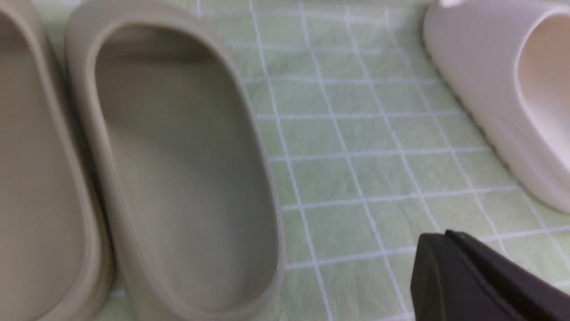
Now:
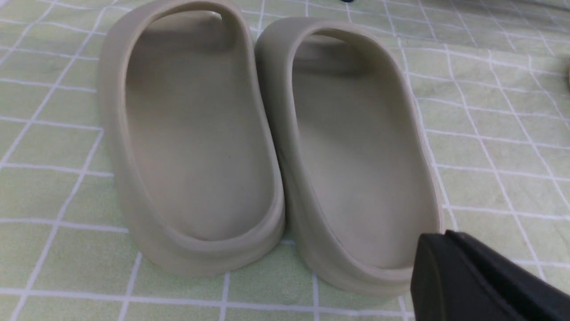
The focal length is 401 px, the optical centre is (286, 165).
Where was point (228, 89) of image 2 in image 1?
[24, 106]
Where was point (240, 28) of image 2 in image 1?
[20, 31]
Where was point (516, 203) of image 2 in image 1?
[366, 187]
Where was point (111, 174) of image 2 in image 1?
out of view
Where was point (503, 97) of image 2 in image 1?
[359, 63]
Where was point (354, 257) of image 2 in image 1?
[186, 309]
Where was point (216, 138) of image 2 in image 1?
[12, 177]
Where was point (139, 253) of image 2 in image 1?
out of view
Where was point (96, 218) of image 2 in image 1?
out of view
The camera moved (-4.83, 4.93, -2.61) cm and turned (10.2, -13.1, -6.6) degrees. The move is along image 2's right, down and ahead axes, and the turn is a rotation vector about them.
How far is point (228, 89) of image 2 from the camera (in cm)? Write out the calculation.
Match in image 1: (24, 106)
Lens distortion: small
Corrected for the turn = (24, 106) rotated by (-10.2, 13.1, 6.6) degrees = (146, 159)
Parallax in x = 146 - 228 = -82 px
Pixels from centre = 146 - 286 = -140 px
Depth = (focal length × move right - pixels from centre × move ahead) / parallax = (401 × (-4.83) - (-140) × (-2.61)) / (-82) = (-1936.83 - 365.4) / (-82) = -2302.23 / (-82) = 28.1 cm
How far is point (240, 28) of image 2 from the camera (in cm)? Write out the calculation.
Match in image 1: (20, 31)
Lens distortion: small
Corrected for the turn = (20, 31) rotated by (-10.2, 13.1, 6.6) degrees = (155, 96)
Parallax in x = 155 - 240 = -85 px
Pixels from centre = 155 - 286 = -131 px
Depth = (focal length × move right - pixels from centre × move ahead) / parallax = (401 × (-4.83) - (-131) × (-2.61)) / (-85) = (-1936.83 - 341.91) / (-85) = -2278.74 / (-85) = 26.8 cm
